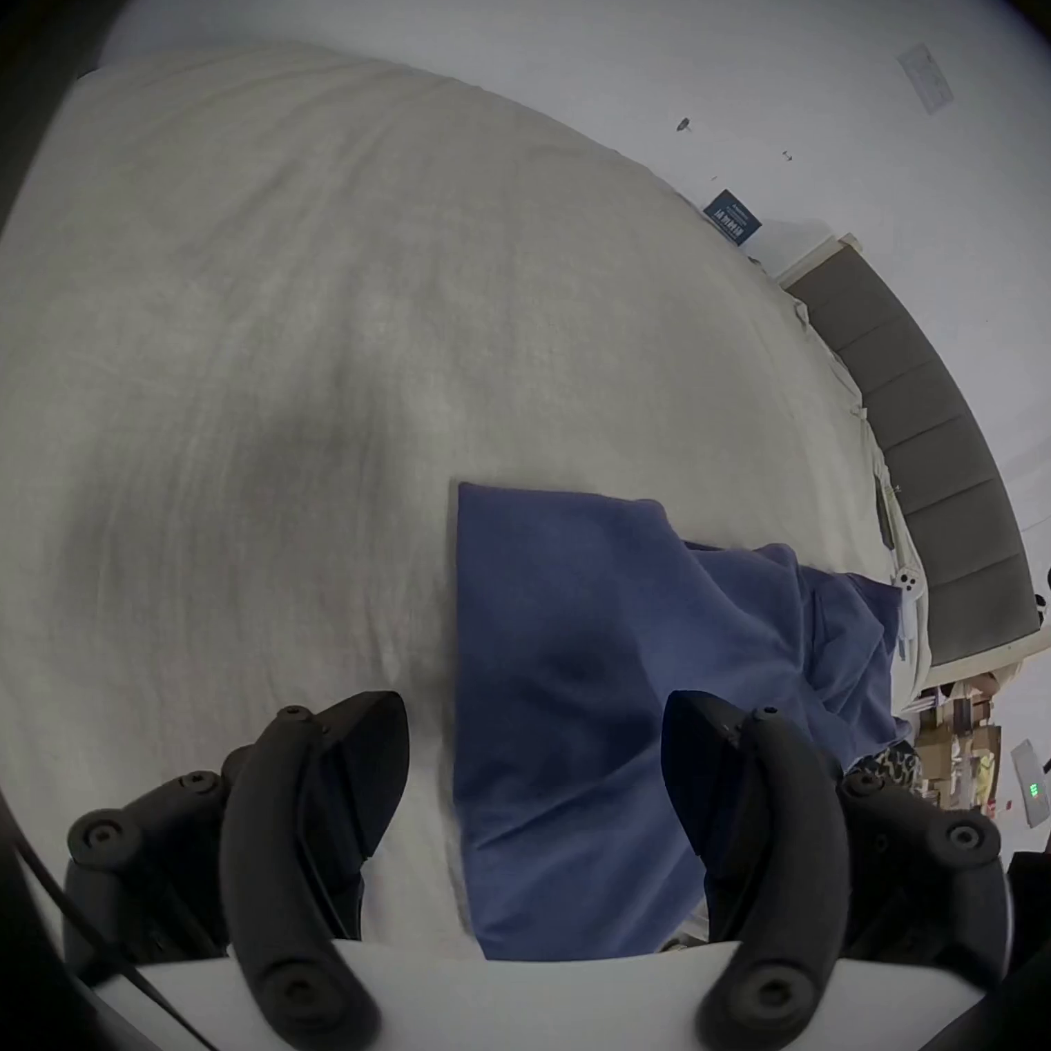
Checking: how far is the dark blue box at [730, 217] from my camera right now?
80.5 centimetres
